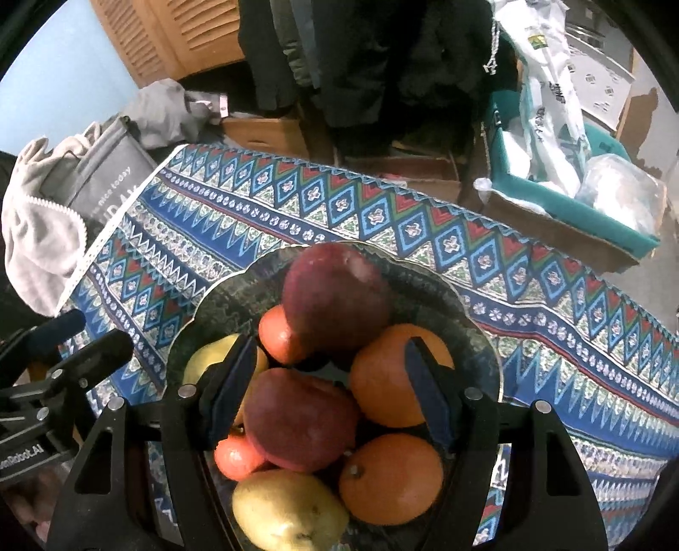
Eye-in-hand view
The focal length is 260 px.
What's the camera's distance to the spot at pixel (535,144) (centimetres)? About 26.5 centimetres.
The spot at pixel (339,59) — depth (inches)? Looks like 11.4 inches.
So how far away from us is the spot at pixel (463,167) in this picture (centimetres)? Looks like 49.5 centimetres.
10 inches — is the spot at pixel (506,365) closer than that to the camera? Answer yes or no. Yes
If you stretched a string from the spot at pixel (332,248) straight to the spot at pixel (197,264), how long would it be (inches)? Estimated: 7.5 inches.
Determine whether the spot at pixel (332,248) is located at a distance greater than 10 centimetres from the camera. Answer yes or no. Yes
